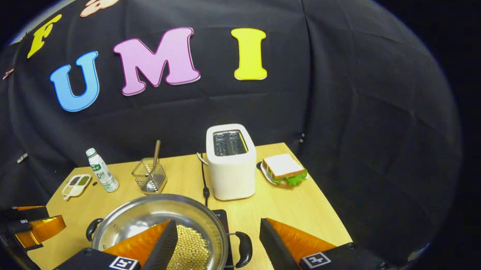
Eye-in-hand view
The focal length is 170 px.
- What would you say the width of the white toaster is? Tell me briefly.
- Around 12.4 cm across.
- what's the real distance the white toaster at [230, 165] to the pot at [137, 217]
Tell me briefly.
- Somewhere around 26.2 cm.
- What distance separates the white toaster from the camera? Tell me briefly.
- 39.8 cm, roughly.
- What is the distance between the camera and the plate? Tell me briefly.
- 53.5 cm.
